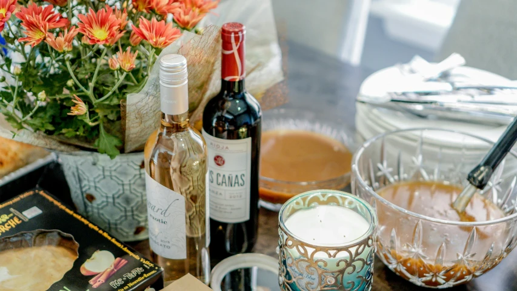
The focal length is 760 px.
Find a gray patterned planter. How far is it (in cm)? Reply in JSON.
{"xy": [109, 191], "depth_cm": 97.5}
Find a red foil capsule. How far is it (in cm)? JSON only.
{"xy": [233, 51], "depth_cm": 88.9}
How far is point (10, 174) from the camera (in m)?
1.034
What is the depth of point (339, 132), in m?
1.229
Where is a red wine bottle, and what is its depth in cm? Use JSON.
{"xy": [232, 153], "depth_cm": 94.3}
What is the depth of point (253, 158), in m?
0.962
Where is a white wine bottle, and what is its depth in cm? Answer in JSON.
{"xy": [177, 182], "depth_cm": 90.4}
